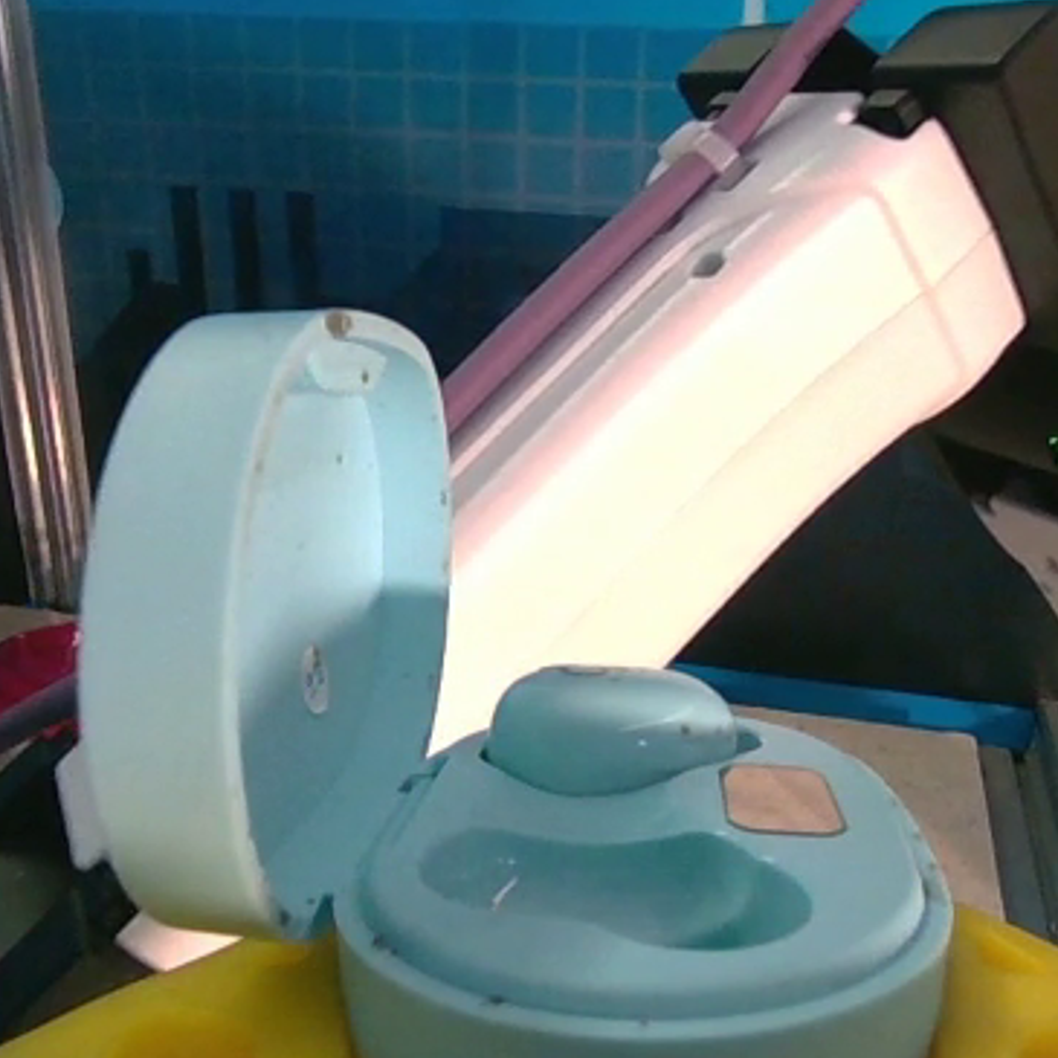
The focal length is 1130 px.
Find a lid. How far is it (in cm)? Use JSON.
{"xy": [291, 560], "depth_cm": 8.5}
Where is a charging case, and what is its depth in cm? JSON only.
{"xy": [639, 1027], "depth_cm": 6.1}
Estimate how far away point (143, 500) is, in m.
0.064
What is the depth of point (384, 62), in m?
0.707
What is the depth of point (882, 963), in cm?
6.7
